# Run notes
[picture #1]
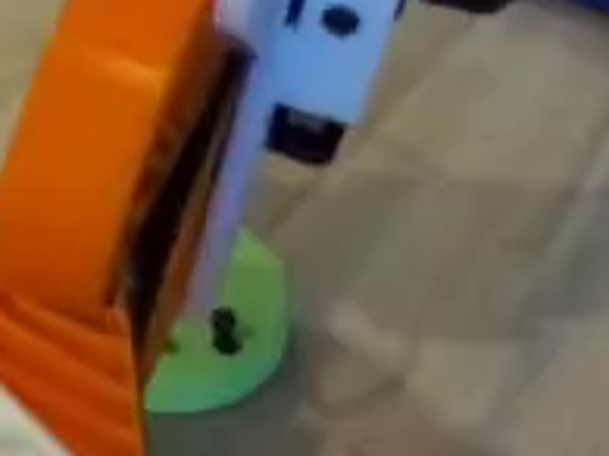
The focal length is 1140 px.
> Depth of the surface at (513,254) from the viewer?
47 centimetres
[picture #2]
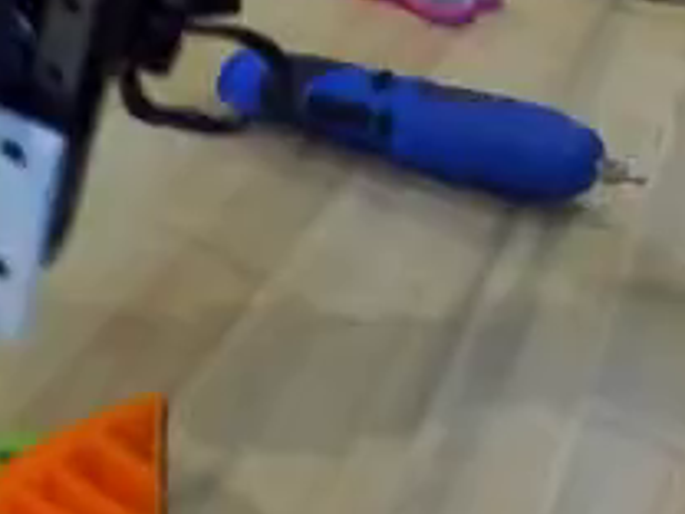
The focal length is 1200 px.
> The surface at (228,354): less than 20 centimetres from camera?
No
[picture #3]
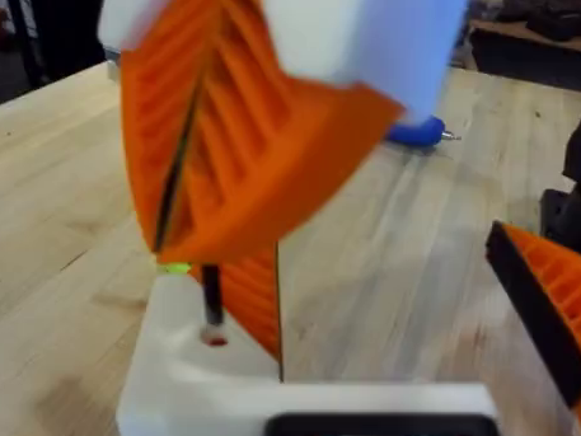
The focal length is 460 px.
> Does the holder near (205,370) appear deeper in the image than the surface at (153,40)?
No
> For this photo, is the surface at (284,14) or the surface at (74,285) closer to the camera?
The surface at (284,14)
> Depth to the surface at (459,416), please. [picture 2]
48 centimetres
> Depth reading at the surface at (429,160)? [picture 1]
51 centimetres
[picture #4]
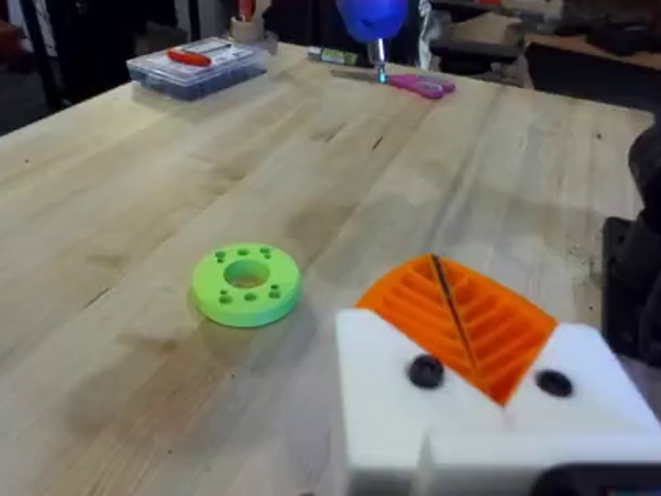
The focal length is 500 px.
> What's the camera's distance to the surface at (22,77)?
309 centimetres
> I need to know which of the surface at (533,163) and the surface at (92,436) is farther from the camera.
The surface at (533,163)
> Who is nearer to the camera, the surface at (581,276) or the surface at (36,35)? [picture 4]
The surface at (581,276)
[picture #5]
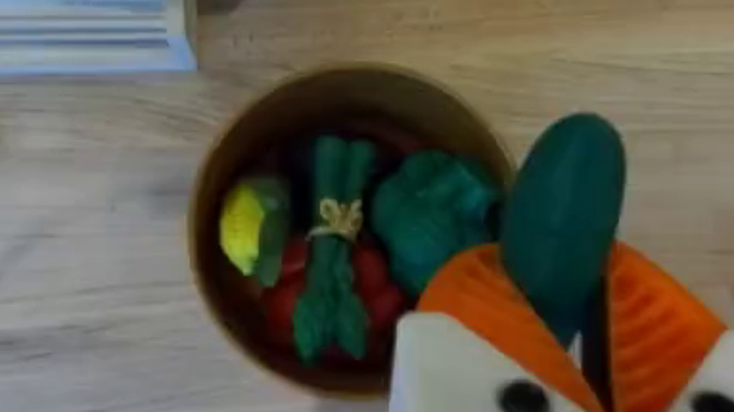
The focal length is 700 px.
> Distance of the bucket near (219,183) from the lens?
30 centimetres
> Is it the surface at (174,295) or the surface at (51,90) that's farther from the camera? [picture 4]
The surface at (51,90)
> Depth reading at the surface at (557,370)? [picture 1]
42 centimetres
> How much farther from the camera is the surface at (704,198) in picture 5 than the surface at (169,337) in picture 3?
31 centimetres
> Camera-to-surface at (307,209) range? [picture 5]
31 centimetres
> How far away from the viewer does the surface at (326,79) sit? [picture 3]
8 centimetres
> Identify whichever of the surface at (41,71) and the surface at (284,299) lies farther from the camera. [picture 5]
The surface at (41,71)
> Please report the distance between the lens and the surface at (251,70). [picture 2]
67 centimetres
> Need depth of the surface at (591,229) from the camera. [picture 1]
49 centimetres
